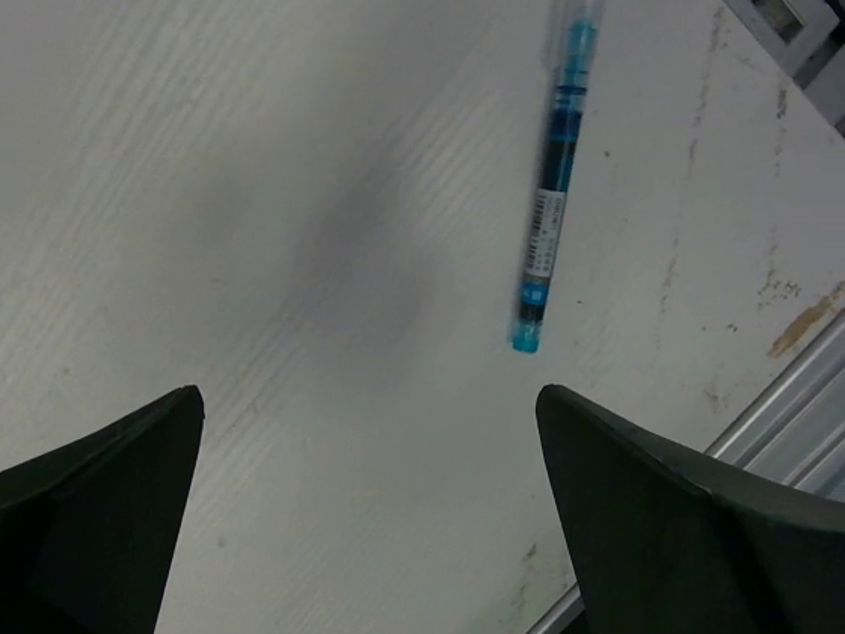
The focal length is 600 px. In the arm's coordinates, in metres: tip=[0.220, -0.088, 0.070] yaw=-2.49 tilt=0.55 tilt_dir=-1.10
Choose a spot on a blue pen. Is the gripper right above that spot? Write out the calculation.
Blue pen: pixel (568, 106)
Spot straight below the gripper: (350, 296)
Error right in the image ≈ 0.071 m
Error up in the image ≈ 0.063 m
Image right, in the arm's axes = (cos(yaw), sin(yaw)) = (cos(-2.49), sin(-2.49)) = (-0.795, -0.606)
Image up, in the arm's axes = (-sin(yaw), cos(yaw)) = (0.606, -0.795)
Move = error right · image right + error up · image up = 0.071 · (-0.795, -0.606) + 0.063 · (0.606, -0.795) = (-0.018, -0.093) m
Target = tip + move = (0.220, -0.088) + (-0.018, -0.093) = (0.202, -0.181) m
Distance to move = √((-0.018)² + (-0.093)²) = 0.095 m
Lined up (within 0.02 m)? 0.095 ≥ 0.02, so no
